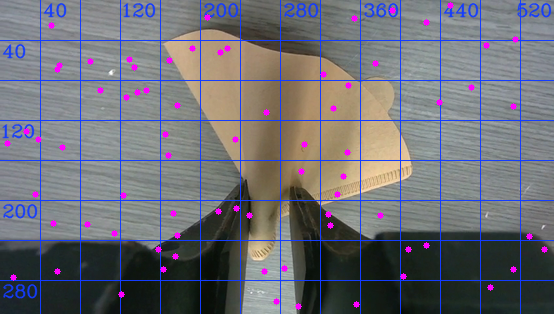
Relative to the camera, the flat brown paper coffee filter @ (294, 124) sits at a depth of 5.1 inches.
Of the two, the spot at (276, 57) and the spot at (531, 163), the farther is the spot at (531, 163).
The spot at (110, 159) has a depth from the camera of 5.7 inches.
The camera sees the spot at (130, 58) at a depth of 4.8 inches.
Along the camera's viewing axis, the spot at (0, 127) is 5.5 inches out.
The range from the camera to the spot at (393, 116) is 5.1 inches.
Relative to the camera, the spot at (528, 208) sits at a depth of 6.0 inches.
